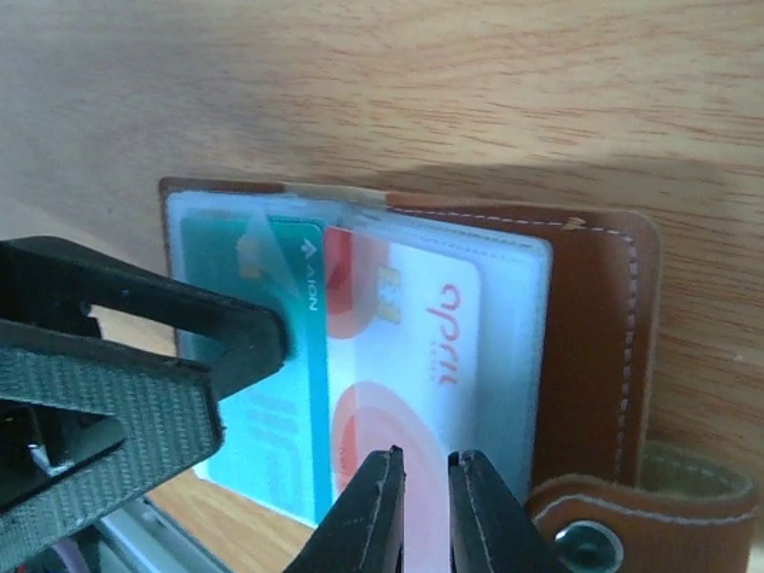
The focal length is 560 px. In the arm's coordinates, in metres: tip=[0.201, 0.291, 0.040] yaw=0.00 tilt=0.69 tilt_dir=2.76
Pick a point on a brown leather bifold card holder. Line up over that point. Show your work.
Brown leather bifold card holder: pixel (598, 343)
Spot straight below the gripper: (460, 455)
Error right in the picture ≈ 0.022 m
Error up in the picture ≈ 0.025 m
Picture right, in the arm's axes = (cos(yaw), sin(yaw)) = (cos(0.00), sin(0.00)) = (1.000, 0.000)
Picture up, in the arm's axes = (-sin(yaw), cos(yaw)) = (0.000, 1.000)
Move = error right * picture right + error up * picture up = 0.022 * (1.000, 0.000) + 0.025 * (0.000, 1.000) = (0.022, 0.025) m
Target = tip + move = (0.201, 0.291) + (0.022, 0.025) = (0.223, 0.316) m
Length of the move = sqrt(0.022^2 + 0.025^2) = 0.033 m
Lined up before the move (within 0.02 m)? 0.033 >= 0.02, so no
